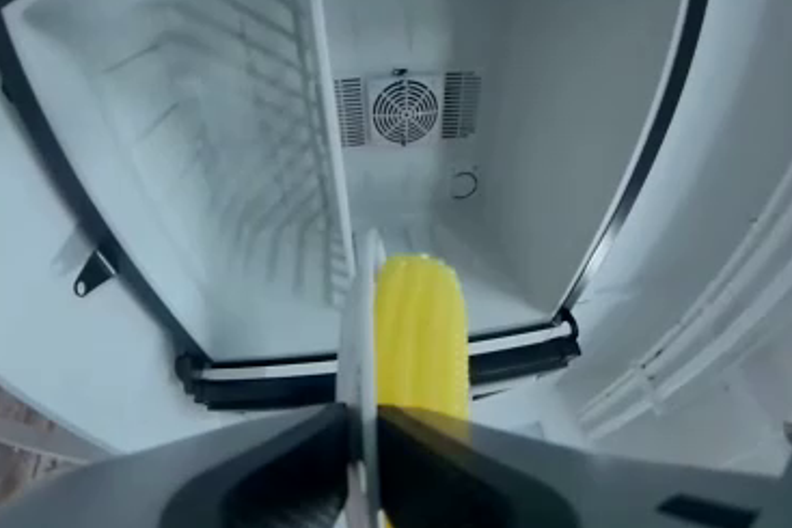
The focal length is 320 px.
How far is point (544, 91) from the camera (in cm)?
29.8
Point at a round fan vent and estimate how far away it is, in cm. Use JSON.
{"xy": [404, 108], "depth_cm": 37.4}
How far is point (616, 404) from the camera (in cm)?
202.7
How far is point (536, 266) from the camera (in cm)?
37.3
